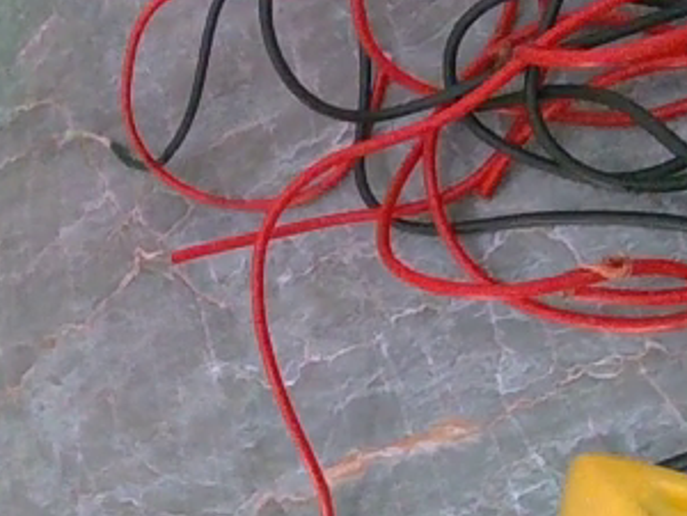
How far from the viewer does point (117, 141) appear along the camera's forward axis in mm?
322

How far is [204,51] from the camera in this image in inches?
11.12

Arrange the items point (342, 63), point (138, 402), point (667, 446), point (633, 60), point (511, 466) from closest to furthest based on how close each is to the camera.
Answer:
point (633, 60)
point (667, 446)
point (511, 466)
point (342, 63)
point (138, 402)

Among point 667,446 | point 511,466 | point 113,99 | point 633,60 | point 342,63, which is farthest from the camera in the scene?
point 113,99

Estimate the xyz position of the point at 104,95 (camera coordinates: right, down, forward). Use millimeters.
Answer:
(-91, -62, 330)

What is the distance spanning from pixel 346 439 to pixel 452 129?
90 mm

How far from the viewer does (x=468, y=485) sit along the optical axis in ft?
0.77

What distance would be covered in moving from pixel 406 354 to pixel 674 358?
68 mm

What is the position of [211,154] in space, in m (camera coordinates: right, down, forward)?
(-0.044, -0.034, 0.293)

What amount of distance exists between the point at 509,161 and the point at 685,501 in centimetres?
14.9

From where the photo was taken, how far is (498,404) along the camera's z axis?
23.0cm

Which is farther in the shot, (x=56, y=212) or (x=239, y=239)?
(x=56, y=212)

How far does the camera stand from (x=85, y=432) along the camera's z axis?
320mm

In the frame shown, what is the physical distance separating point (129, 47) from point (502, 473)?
18.1cm

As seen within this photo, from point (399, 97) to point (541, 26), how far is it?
0.05m

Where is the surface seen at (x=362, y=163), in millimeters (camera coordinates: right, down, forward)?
(5, -27, 252)

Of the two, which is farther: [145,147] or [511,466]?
[145,147]

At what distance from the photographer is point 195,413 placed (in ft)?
0.95

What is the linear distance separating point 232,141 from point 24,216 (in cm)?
11.5

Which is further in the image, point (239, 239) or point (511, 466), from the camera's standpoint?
point (239, 239)

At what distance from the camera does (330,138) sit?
26.5 cm

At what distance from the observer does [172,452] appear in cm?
29.4

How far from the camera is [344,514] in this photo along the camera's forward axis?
0.834 feet
